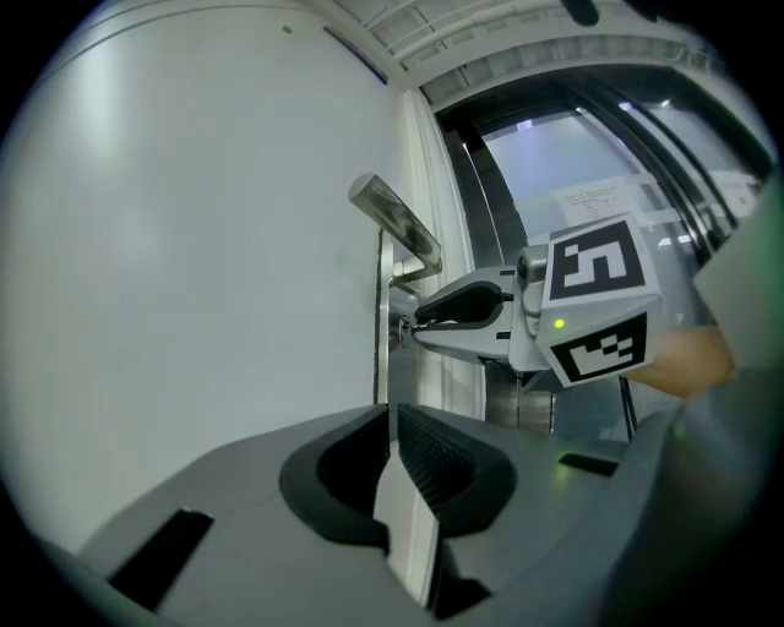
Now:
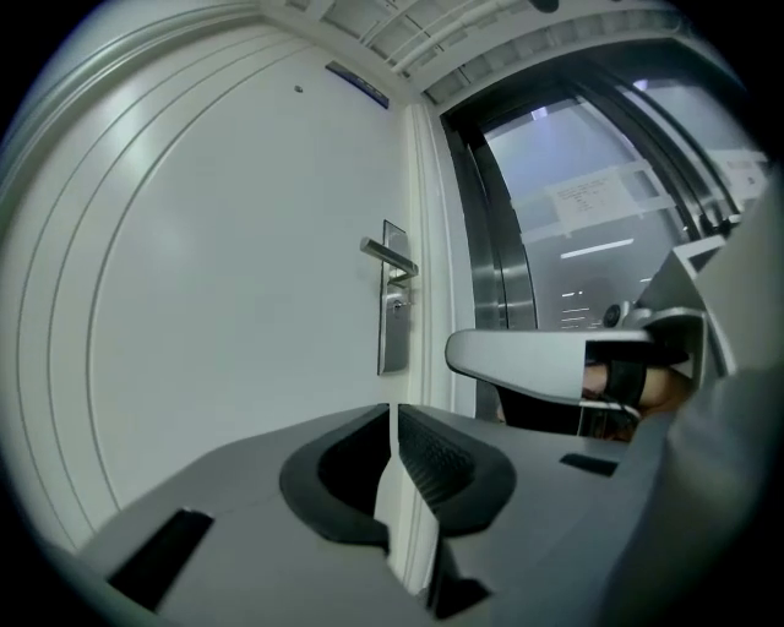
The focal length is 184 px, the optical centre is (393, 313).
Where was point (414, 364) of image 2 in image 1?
hidden
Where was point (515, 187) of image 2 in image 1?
[517, 191]
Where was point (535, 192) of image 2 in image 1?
[541, 197]
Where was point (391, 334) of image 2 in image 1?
[394, 379]
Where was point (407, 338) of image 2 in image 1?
[417, 380]
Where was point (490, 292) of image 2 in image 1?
hidden
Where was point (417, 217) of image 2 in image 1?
[424, 196]
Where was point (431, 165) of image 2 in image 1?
[436, 148]
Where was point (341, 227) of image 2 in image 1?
[311, 173]
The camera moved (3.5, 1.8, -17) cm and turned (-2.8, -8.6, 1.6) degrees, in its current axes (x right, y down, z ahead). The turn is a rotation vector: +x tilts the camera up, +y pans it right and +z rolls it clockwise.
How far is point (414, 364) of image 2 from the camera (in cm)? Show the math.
Same point in image 1: hidden, so can't triangulate
Depth ≈ 38.5 cm
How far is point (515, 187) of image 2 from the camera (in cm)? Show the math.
Same point in image 1: (517, 191)
Lens distortion: too large to triangulate
Depth ≈ 68.7 cm
